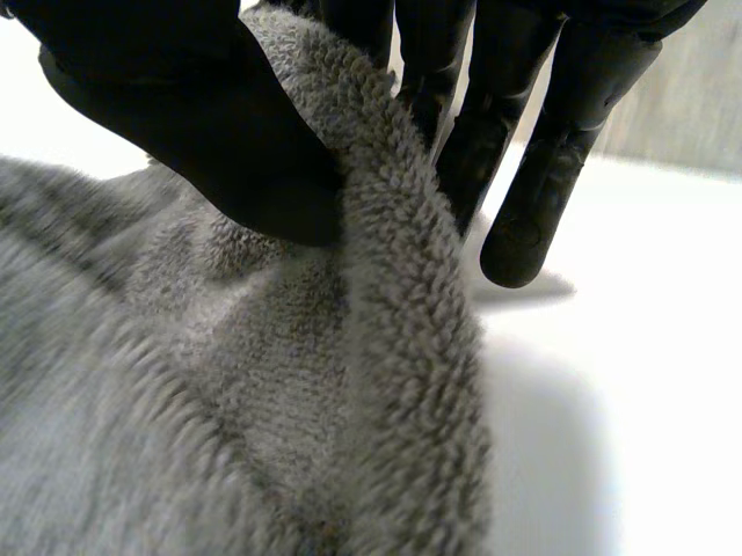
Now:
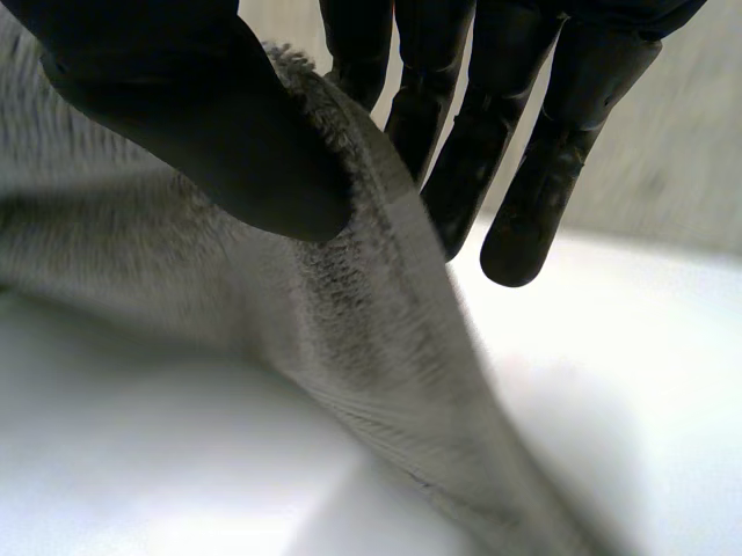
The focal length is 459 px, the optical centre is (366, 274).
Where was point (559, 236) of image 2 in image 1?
[711, 181]
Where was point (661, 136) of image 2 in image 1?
out of view
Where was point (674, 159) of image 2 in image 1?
out of view
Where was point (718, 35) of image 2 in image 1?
out of view
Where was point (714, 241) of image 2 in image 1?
out of view
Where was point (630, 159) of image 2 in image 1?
out of view
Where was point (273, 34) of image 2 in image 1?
out of view
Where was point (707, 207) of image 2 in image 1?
out of view
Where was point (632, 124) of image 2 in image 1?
out of view
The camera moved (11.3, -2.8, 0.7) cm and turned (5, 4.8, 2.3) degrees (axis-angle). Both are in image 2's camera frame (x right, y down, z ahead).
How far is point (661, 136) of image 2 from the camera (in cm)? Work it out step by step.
Same point in image 1: out of view, so can't triangulate
Estimated depth ≈ 49.2 cm
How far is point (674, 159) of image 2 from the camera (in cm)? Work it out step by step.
Same point in image 1: out of view, so can't triangulate
Estimated depth ≈ 49.2 cm
